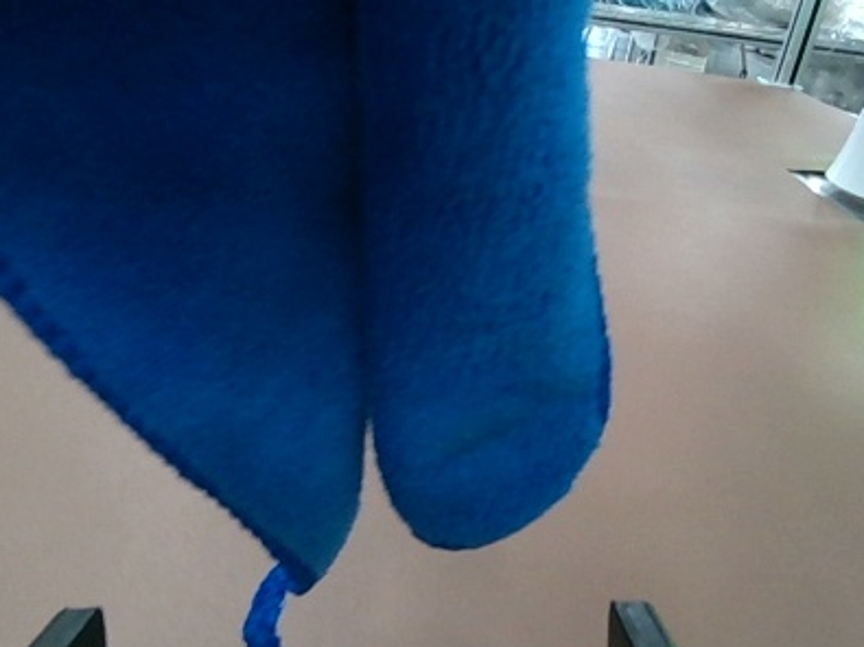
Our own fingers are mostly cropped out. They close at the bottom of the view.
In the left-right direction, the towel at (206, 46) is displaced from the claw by 0.02 m to the left.
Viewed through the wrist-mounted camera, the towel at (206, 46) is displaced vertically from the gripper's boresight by 0.10 m up.
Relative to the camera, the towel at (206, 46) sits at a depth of 0.12 m.
